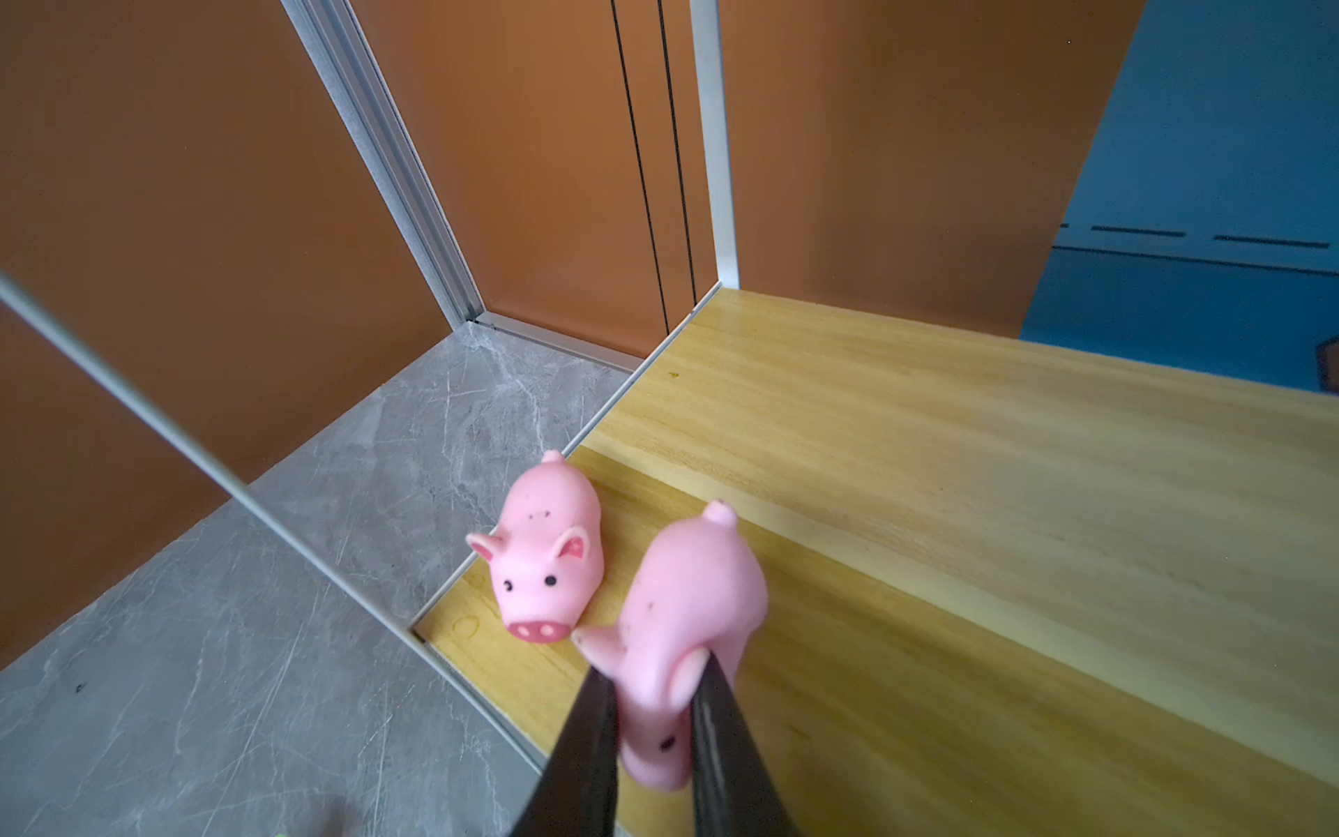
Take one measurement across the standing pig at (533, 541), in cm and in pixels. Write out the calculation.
True span ≈ 3.4 cm
Edge pixels: (501, 513), (593, 594)
Span in pixels = √((593 - 501)² + (594 - 513)²) = 123 px
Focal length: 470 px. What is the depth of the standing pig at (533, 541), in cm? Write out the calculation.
Distance from the camera = focal length × true span / span in pixels = 470 × 3.4 / 123 = 13.0 cm
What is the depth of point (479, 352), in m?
0.555
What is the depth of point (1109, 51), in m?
0.205
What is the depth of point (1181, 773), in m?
0.092
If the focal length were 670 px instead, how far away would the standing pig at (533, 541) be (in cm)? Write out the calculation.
Distance from the camera = focal length × true span / span in pixels = 670 × 3.4 / 123 = 18.5 cm
